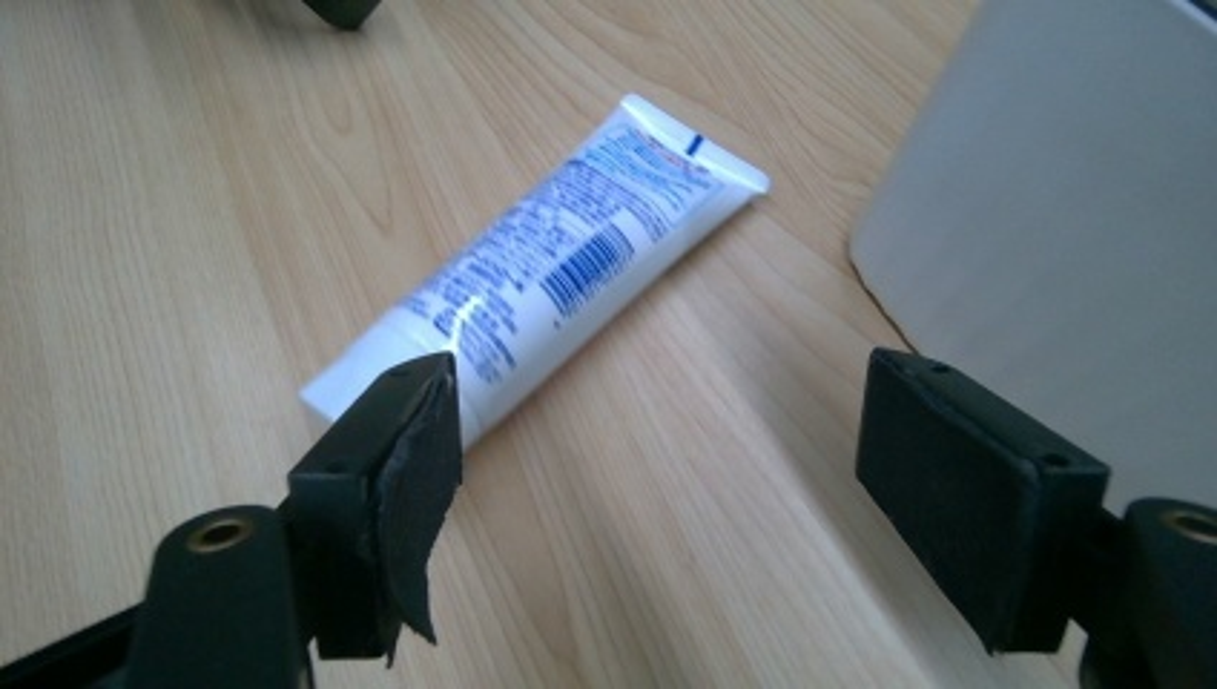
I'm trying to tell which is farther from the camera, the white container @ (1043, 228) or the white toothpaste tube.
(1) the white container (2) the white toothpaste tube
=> (2) the white toothpaste tube
